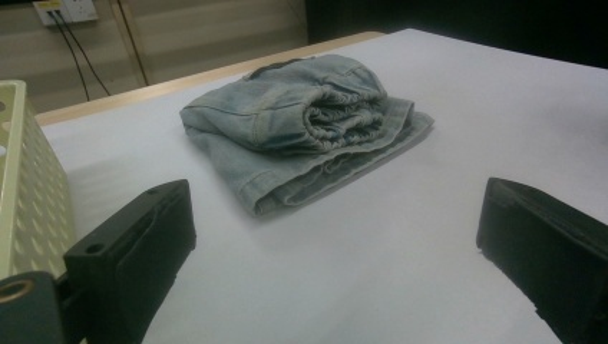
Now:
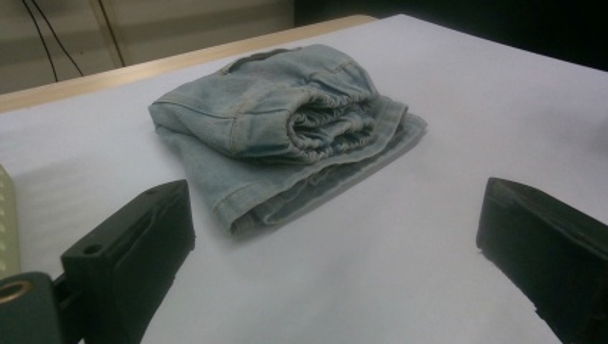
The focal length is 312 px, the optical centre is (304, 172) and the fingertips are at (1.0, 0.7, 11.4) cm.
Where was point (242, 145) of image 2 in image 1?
[264, 136]
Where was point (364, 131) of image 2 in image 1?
[374, 125]
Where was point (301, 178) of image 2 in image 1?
[317, 164]
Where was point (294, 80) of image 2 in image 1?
[309, 83]
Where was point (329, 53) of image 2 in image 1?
[340, 60]
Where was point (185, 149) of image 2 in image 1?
[213, 145]
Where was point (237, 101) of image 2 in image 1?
[258, 100]
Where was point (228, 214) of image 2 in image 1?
[252, 194]
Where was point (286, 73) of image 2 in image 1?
[301, 78]
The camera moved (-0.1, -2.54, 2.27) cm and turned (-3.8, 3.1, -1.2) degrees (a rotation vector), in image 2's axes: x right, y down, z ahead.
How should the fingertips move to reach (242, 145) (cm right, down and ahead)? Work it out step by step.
In image 1: (264, 136)
Lens distortion: small
Corrected for the turn = (264, 136) rotated by (3.8, -3.1, 1.2) degrees = (247, 113)
Shift in y = 113 - 145 = -32 px
Pixels from centre = 113 - 172 = -59 px
Depth = (focal length * move down - pixels from centre * move ahead) / shift = (312 * (-2.54) - (-59) * 2.27) / (-32) = (-792.48 - (-133.93)) / (-32) = -658.55 / (-32) = 20.6 cm
Right of the camera = (x - centre x) * depth / focal length = (242 - 304) * 20.6 / 312 = -4.1 cm
Down from the camera = (y - centre y) * depth / focal length = (145 - 172) * 20.6 / 312 = -1.8 cm
Offset = (right, down, depth) - fingertips = (-4.1, -1.8, 20.6) - (1.0, 0.7, 11.4) = (-5.1, -2.5, 9.2) cm
Between the fingers? no
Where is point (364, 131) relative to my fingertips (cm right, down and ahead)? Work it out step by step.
In image 1: (374, 125)
Lens distortion: small
Corrected for the turn = (374, 125) rotated by (3.8, -3.1, 1.2) degrees = (358, 106)
Shift in y = 106 - 131 = -25 px
Pixels from centre = 106 - 172 = -66 px
Depth = (focal length * move down - pixels from centre * move ahead) / shift = (312 * (-2.54) - (-66) * 2.27) / (-25) = (-792.48 - (-149.82)) / (-25) = -642.66 / (-25) = 25.7 cm
Right of the camera = (x - centre x) * depth / focal length = (364 - 304) * 25.7 / 312 = 4.9 cm
Down from the camera = (y - centre y) * depth / focal length = (131 - 172) * 25.7 / 312 = -3.4 cm
Offset = (right, down, depth) - fingertips = (4.9, -3.4, 25.7) - (1.0, 0.7, 11.4) = (3.9, -4.1, 14.3) cm
Between the fingers? no
